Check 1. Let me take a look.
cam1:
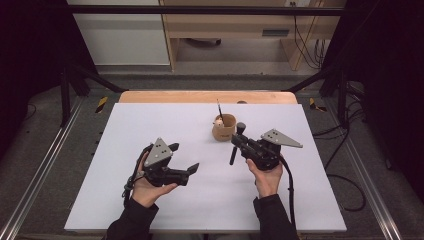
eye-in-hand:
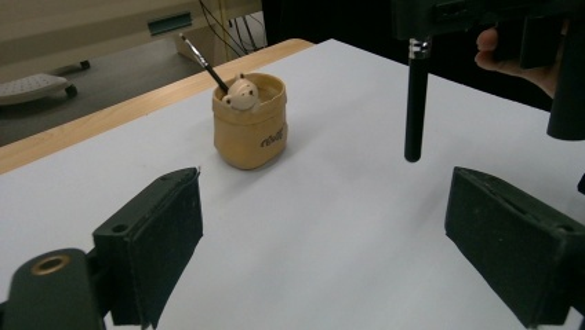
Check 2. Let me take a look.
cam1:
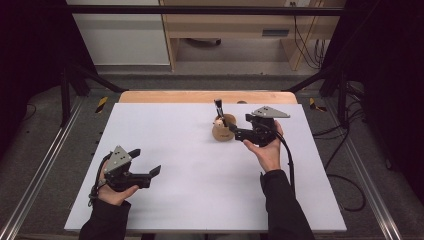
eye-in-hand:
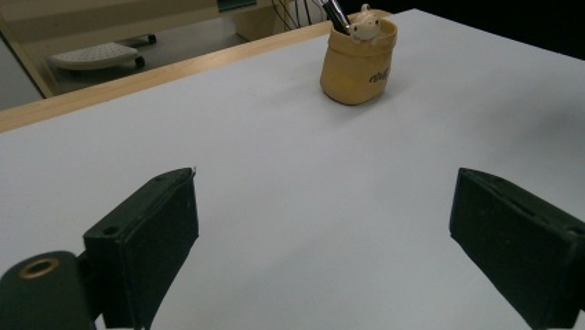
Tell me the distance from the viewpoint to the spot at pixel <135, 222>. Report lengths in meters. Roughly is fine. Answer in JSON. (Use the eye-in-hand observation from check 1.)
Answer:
{"result_m": 0.06}
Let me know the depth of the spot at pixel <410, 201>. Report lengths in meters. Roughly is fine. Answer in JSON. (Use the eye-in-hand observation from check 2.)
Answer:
{"result_m": 0.25}
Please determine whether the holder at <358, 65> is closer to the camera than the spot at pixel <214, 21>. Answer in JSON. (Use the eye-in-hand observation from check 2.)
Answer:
{"result": true}
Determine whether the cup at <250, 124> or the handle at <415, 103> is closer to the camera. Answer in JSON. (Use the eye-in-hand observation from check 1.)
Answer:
{"result": "handle"}
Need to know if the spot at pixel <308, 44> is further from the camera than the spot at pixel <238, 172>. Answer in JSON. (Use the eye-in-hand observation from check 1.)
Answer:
{"result": true}
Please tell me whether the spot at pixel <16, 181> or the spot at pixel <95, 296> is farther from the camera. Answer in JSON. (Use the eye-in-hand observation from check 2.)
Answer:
{"result": "spot at pixel <16, 181>"}
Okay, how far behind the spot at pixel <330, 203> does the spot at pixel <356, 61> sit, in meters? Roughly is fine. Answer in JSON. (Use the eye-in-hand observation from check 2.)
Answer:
{"result_m": 0.07}
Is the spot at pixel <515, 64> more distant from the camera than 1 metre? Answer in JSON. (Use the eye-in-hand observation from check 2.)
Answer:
{"result": false}
